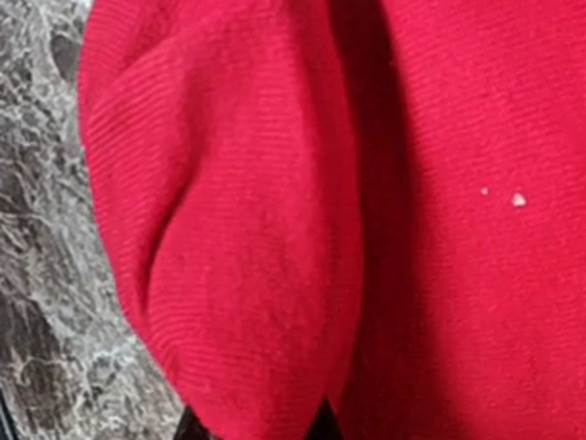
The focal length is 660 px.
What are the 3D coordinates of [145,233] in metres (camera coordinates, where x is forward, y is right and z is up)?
(0.072, -0.016, -0.002)

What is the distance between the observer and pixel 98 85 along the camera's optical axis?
0.246ft

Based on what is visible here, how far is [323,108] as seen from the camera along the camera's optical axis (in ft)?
0.221

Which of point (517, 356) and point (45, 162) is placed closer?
point (517, 356)

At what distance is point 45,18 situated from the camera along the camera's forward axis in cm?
12.4

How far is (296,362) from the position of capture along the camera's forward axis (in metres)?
0.065

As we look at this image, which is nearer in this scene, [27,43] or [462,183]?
[462,183]

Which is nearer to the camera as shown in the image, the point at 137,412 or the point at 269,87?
the point at 269,87

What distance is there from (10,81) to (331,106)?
0.091m

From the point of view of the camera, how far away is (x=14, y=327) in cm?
13.5

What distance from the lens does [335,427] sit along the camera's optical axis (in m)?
0.069

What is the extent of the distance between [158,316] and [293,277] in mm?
16

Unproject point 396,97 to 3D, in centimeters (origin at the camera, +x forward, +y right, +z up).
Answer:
(7.1, 1.1, 1.3)

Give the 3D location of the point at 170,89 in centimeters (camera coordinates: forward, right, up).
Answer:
(6.9, -1.3, 1.4)

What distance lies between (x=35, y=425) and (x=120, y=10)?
100 millimetres

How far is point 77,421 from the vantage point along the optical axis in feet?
0.417

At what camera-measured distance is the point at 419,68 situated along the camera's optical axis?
68 mm

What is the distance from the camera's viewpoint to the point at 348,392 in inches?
3.26

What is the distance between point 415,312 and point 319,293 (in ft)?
0.045

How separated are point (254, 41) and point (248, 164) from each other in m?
0.013
